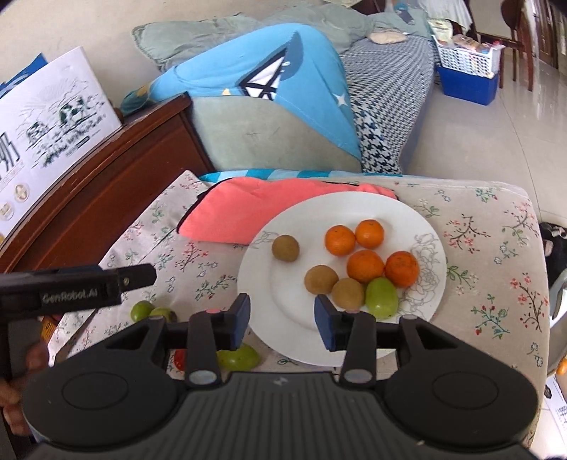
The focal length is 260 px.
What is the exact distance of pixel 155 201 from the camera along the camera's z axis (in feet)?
1.436

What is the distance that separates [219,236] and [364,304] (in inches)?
8.33

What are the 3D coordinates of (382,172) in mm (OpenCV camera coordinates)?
(215, -137, 510)

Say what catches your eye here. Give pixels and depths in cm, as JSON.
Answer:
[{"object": "blue cover", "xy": [276, 87], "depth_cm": 34.2}, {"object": "white plate", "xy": [283, 283], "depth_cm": 26.3}]

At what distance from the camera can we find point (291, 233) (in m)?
0.303

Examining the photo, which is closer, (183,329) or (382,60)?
(183,329)

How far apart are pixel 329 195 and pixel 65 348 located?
0.475m

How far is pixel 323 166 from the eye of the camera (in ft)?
1.362

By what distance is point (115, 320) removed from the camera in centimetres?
30.7

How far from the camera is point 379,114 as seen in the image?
48.7 cm

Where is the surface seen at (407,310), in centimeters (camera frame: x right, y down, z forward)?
(10.6, 6.0, 19.5)

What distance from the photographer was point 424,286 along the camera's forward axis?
0.203 meters

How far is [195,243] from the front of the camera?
0.372m

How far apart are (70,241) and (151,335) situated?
39.3 cm

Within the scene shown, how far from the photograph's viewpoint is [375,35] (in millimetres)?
1092

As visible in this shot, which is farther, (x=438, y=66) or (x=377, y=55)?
(x=438, y=66)

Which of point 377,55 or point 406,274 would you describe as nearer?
point 406,274

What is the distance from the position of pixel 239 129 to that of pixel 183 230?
0.701ft
